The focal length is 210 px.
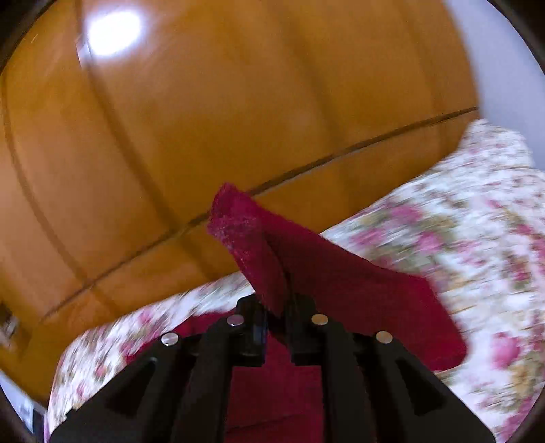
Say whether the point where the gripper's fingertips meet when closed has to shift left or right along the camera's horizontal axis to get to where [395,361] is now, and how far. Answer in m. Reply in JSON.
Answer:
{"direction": "right", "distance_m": 0.040}

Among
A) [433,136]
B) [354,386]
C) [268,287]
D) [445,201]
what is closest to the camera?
[354,386]

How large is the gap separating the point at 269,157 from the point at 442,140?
542 mm

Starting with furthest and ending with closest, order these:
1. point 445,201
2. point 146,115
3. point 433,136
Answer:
point 433,136
point 445,201
point 146,115

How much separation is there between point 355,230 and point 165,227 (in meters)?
0.394

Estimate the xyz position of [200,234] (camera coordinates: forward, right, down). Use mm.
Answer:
(438, -155, 14)

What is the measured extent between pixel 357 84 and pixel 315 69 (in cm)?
10.0

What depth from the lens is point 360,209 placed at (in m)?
0.484

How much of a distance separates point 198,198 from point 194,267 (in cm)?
17.4

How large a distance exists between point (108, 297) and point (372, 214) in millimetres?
747

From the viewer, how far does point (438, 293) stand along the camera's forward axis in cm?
22.2

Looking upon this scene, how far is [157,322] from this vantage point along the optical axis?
0.409m

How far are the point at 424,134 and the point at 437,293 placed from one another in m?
0.444

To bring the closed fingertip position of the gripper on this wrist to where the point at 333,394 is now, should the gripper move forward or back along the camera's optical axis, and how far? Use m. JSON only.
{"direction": "back", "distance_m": 0.088}

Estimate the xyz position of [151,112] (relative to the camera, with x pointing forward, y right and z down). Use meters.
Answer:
(0.299, -0.224, -0.215)

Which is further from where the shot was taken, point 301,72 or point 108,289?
point 108,289

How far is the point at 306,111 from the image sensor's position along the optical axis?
35.6 cm

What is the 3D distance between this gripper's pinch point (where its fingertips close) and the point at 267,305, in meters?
0.039

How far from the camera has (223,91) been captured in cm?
31.1

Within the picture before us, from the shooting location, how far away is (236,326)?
7.3cm

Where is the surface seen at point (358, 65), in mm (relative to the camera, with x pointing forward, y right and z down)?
(316, 182, -345)

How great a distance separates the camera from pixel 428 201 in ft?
1.181

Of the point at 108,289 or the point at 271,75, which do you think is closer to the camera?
the point at 271,75

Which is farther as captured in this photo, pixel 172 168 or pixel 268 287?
pixel 172 168

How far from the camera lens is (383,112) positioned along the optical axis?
0.377 m

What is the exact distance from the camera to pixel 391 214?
14.96 inches

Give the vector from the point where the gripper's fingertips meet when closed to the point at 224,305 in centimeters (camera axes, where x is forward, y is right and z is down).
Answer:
(23.8, -9.0, 10.7)
